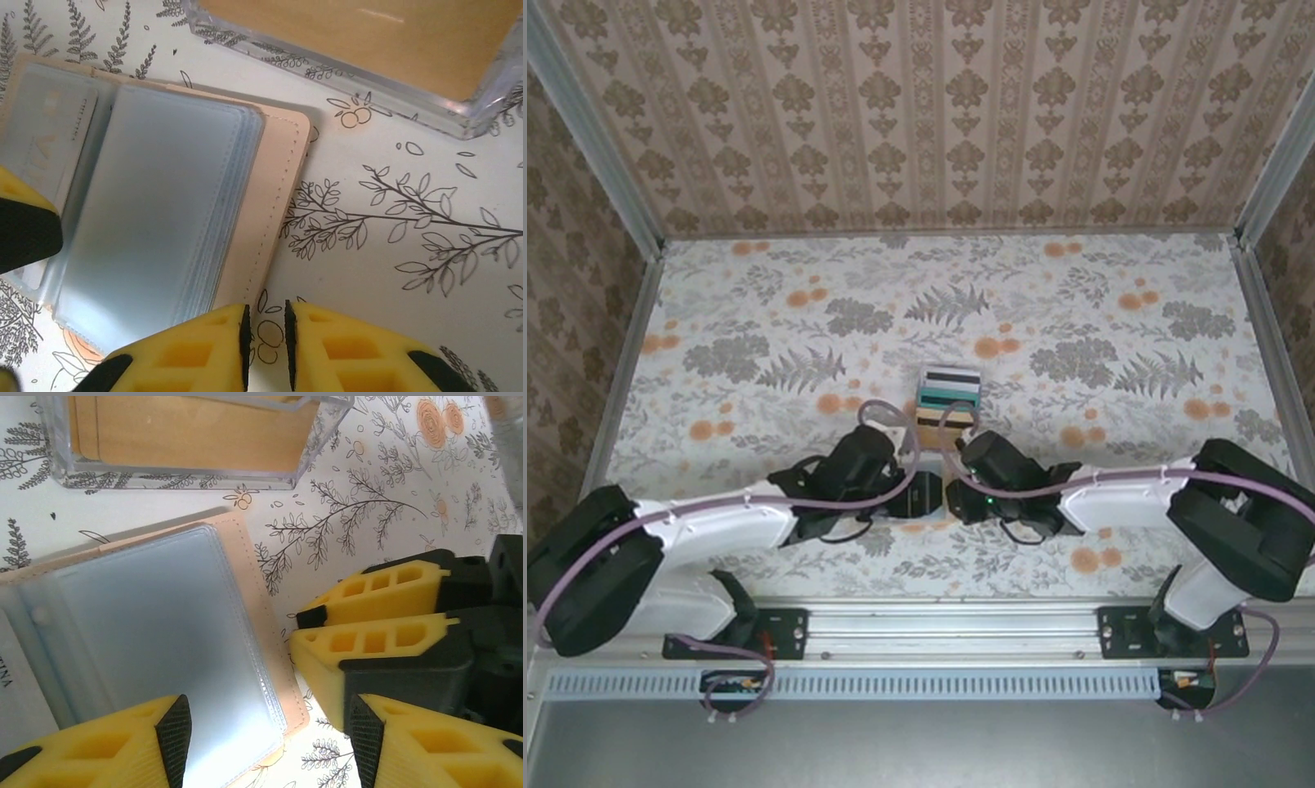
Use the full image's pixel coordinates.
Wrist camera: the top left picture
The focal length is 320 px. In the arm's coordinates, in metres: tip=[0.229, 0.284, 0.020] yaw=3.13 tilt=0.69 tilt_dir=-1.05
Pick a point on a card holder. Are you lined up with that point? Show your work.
Card holder: pixel (273, 212)
Spot straight below the gripper: (276, 312)
Offset right in the image ≈ 0.003 m
Offset up in the image ≈ 0.030 m
Image right, in the arm's axes = (cos(yaw), sin(yaw)) = (cos(3.13), sin(3.13)) = (-1.000, 0.012)
Image up, in the arm's axes = (-sin(yaw), cos(yaw)) = (-0.012, -1.000)
Move = offset right * image right + offset up * image up = 0.003 * (-1.000, 0.012) + 0.030 * (-0.012, -1.000) = (-0.003, -0.030) m
Target = tip + move = (0.229, 0.284) + (-0.003, -0.030) = (0.226, 0.254) m
Length of the move = sqrt((-0.003)^2 + (-0.030)^2) = 0.030 m
Lined up (within 0.02 m)? 0.030 >= 0.02, so no
